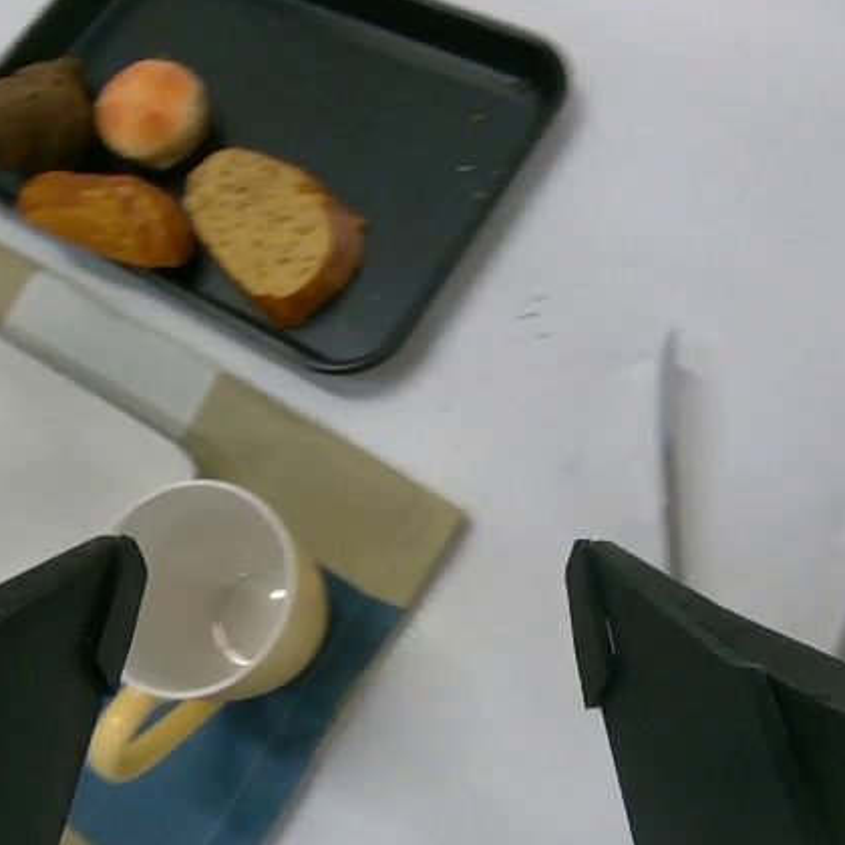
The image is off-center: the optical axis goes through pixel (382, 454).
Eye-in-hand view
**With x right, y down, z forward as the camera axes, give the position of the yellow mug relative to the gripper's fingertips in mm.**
(-64, 59, 222)

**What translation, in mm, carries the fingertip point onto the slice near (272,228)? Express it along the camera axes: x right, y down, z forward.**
(-54, -143, 283)

